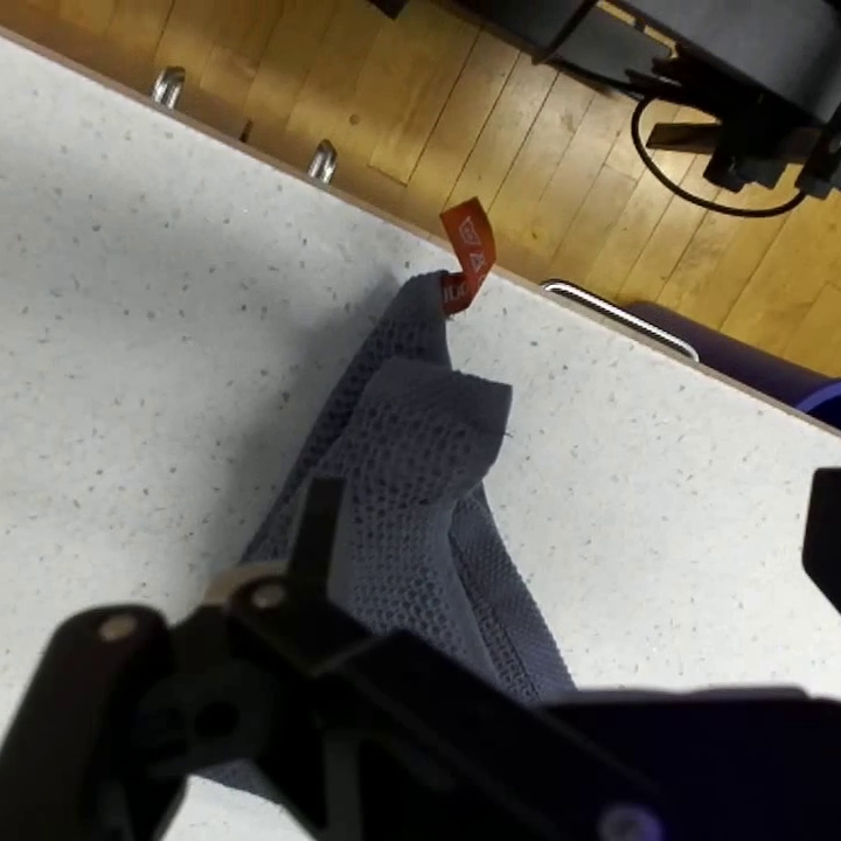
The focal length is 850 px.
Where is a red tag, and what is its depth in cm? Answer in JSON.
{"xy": [467, 247], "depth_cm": 26.2}
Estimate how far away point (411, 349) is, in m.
0.287
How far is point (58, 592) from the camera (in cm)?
33.5
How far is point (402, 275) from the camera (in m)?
0.309
